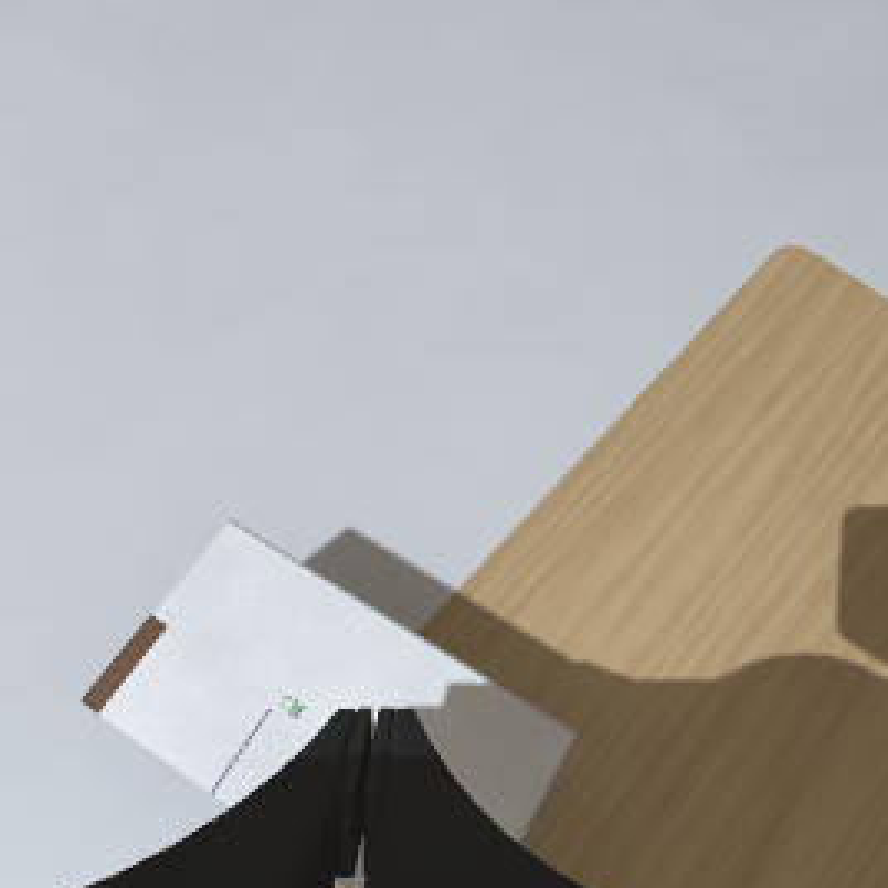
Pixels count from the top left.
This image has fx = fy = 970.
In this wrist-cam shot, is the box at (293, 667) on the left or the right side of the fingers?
Left
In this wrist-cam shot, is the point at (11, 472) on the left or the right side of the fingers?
Left
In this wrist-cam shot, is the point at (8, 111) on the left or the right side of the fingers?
Left
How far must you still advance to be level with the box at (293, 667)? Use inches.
1.5 inches
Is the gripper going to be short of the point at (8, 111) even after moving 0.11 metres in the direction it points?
Yes
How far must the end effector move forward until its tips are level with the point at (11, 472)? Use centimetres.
11.4 centimetres
